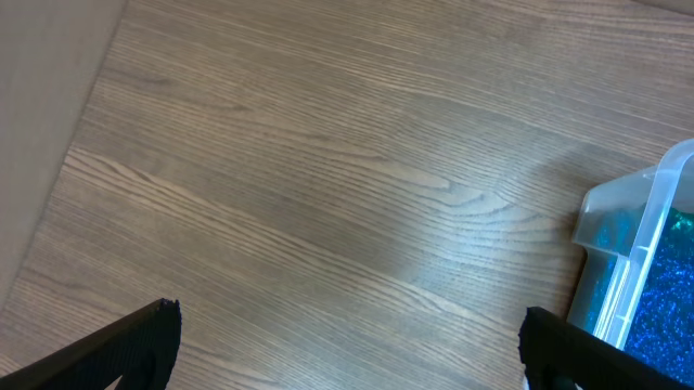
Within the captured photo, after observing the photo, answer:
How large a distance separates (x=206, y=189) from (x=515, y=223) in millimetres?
363

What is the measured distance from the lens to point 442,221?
392 millimetres

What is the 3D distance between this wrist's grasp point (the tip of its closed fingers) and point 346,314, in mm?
320

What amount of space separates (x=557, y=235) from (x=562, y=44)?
21.2 centimetres

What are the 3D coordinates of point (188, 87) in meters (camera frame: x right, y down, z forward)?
(-0.207, -0.141, 0.451)

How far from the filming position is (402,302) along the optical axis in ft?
1.285

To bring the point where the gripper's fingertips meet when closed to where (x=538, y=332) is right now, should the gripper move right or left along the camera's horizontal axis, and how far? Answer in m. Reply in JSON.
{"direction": "right", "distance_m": 0.047}

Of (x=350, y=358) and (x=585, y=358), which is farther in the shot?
(x=350, y=358)

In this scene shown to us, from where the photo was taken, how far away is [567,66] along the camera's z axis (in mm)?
386

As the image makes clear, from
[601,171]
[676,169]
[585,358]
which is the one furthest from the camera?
[601,171]

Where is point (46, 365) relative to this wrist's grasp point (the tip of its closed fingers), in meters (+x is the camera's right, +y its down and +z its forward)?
(-0.051, -0.005, -0.035)

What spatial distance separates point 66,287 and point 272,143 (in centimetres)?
33.1

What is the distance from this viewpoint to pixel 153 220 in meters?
0.442

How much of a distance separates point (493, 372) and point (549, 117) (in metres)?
0.282

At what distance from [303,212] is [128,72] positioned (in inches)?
12.10

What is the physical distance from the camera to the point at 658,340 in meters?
0.329

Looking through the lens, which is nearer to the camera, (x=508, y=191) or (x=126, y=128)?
(x=508, y=191)

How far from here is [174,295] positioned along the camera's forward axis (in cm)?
43.0

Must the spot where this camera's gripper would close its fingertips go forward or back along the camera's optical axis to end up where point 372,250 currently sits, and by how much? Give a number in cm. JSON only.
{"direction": "forward", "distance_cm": 30.6}

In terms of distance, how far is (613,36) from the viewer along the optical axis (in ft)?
1.251

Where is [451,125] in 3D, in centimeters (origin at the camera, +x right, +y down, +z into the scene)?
(11.6, -8.1, 39.9)

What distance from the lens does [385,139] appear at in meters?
0.409

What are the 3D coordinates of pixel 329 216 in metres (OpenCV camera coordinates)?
(-0.023, 0.023, 0.411)

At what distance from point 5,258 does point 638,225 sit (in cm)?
70.9

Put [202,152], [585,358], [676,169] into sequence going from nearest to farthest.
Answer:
[585,358]
[676,169]
[202,152]

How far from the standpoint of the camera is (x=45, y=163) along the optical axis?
0.472 metres

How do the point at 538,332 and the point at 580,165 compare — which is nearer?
the point at 538,332
